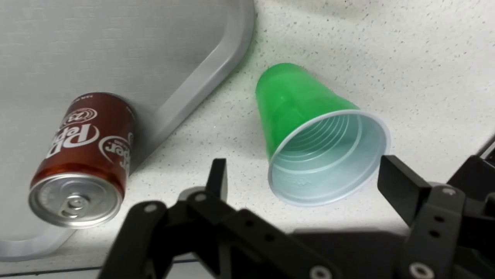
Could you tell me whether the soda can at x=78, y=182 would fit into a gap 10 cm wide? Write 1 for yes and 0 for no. 1
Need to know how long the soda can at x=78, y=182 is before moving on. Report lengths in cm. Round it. 11 cm
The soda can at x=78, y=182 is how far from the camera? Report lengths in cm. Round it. 18 cm
